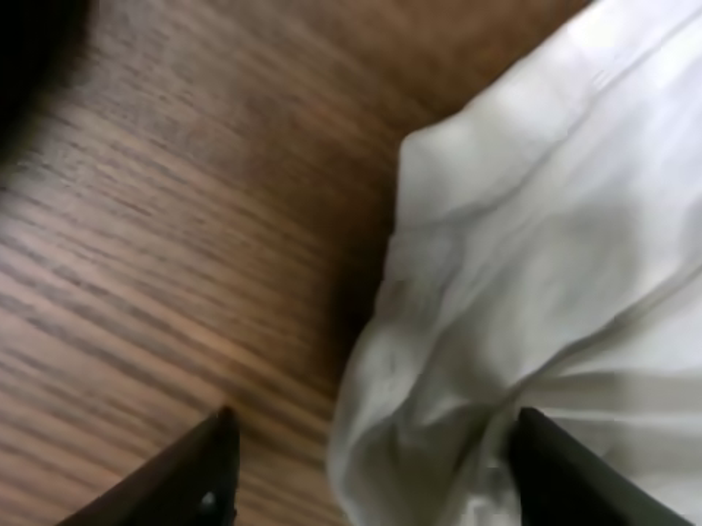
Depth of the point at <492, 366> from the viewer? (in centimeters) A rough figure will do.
9

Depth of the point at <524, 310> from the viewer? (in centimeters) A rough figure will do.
9

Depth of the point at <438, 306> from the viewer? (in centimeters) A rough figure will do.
9

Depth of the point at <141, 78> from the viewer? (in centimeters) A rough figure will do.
7

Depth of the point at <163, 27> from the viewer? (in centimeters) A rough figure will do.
7

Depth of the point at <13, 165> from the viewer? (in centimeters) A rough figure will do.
8

